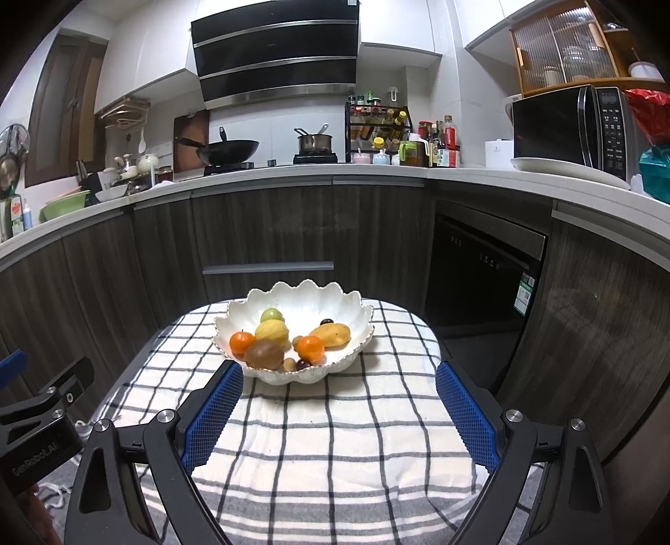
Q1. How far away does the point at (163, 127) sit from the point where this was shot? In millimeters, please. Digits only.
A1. 1155

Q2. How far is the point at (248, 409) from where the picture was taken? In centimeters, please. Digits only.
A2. 33.2

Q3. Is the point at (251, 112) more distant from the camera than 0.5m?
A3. yep

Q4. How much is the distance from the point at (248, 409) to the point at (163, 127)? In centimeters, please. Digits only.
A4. 180.6

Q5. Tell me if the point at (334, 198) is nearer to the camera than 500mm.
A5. nope

